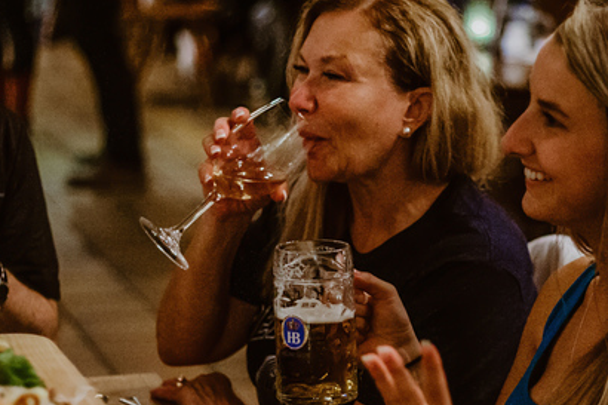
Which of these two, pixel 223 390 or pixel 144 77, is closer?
pixel 223 390

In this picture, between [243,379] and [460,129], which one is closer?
[460,129]

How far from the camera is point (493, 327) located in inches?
80.0

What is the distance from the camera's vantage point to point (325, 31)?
2.14 metres

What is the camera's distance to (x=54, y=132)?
287 inches

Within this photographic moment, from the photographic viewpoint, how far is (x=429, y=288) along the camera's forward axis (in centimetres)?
205

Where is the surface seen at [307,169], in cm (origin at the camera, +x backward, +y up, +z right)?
(-220, 6, 1)

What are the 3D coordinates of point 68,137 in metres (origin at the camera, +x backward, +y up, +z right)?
(-7.18, 0.39, -1.40)

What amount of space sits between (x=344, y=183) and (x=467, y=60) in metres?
0.31

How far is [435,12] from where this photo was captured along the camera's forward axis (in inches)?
85.6

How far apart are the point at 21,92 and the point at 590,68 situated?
518cm

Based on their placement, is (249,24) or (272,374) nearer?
(272,374)

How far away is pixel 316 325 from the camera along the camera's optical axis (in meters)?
1.65

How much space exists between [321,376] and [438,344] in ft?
1.36

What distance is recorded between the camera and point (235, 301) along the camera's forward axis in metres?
2.37

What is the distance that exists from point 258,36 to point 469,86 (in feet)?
18.4

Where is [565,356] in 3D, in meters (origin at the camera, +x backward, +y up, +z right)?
(-1.80, -0.22, 0.38)

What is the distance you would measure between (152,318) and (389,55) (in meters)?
2.55

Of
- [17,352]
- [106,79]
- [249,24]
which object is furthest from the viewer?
[249,24]

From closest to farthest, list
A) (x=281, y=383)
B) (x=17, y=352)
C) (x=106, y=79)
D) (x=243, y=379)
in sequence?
(x=17, y=352)
(x=281, y=383)
(x=243, y=379)
(x=106, y=79)

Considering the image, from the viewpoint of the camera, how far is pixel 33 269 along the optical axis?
2384 mm

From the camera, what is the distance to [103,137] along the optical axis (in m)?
7.16

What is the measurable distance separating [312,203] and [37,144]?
16.2ft
